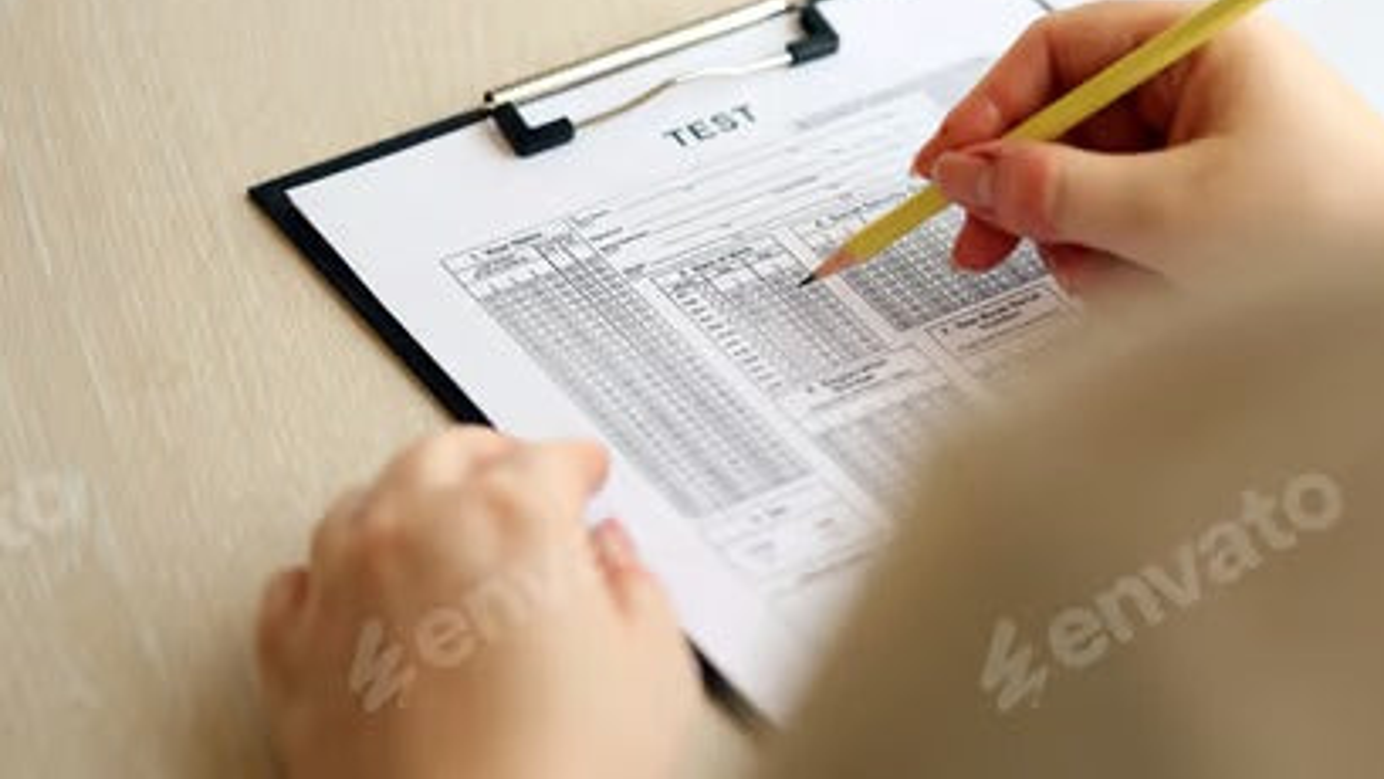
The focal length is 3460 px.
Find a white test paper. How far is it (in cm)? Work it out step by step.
Location: (719, 303)
Edges: (448, 370), (1030, 255)
Size in pixels = √((1030 - 448)² + (370 - 255)²) = 593 px
True size ≈ 16.7 cm
Depth = focal length · true size / size in pixels = 3460 · 16.7 / 593 = 97.4 cm
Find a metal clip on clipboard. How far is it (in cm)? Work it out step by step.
Location: (648, 52)
Edges: (495, 120), (820, 18)
Size in pixels = √((820 - 495)² + (120 - 18)²) = 341 px
True size ≈ 10.1 cm
Depth = focal length · true size / size in pixels = 3460 · 10.1 / 341 = 102.5 cm
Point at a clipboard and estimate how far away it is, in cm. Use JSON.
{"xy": [553, 140], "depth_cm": 102.1}
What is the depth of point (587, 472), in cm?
90.3
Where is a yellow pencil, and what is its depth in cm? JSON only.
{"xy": [1138, 62], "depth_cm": 97.2}
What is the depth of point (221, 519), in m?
0.914
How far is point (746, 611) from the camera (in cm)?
89.1
